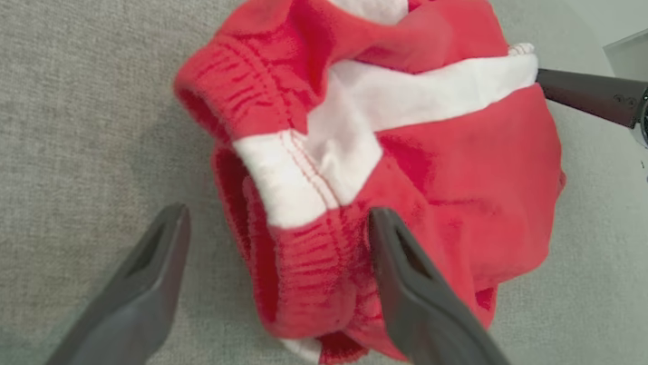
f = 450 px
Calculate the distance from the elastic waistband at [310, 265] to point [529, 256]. 16.2 centimeters
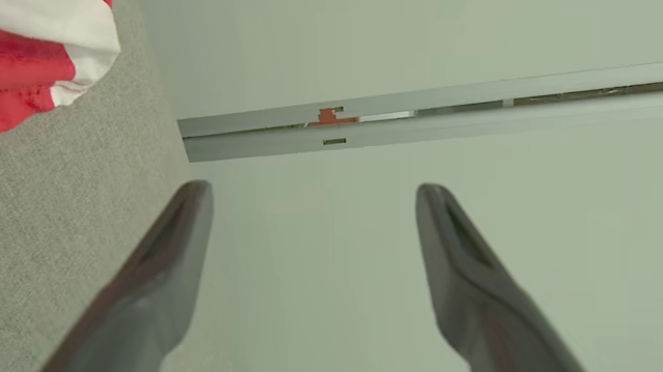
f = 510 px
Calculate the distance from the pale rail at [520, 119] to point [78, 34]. 68.3 centimeters
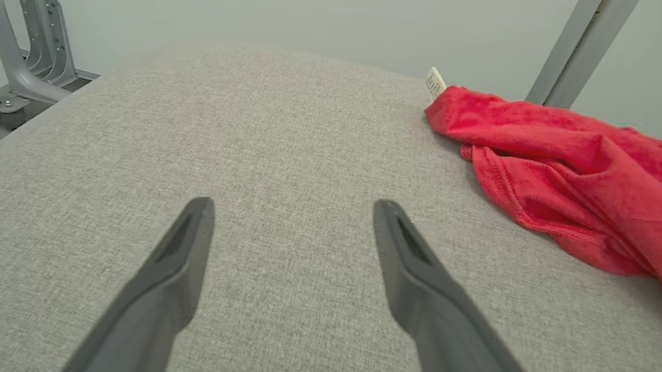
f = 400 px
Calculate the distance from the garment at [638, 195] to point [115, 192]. 29.7 centimeters
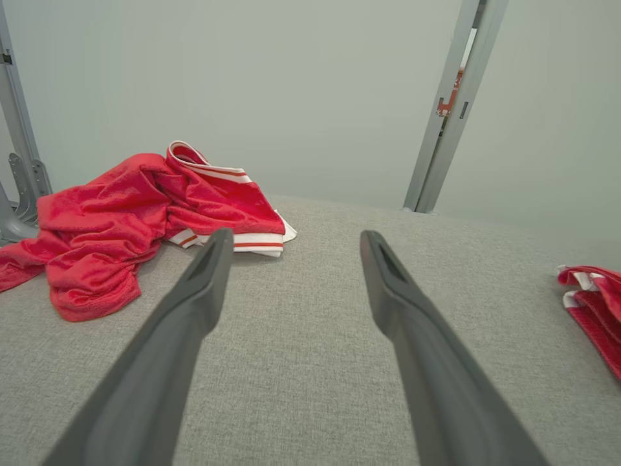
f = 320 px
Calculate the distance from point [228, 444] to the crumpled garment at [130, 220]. 21.1 centimeters
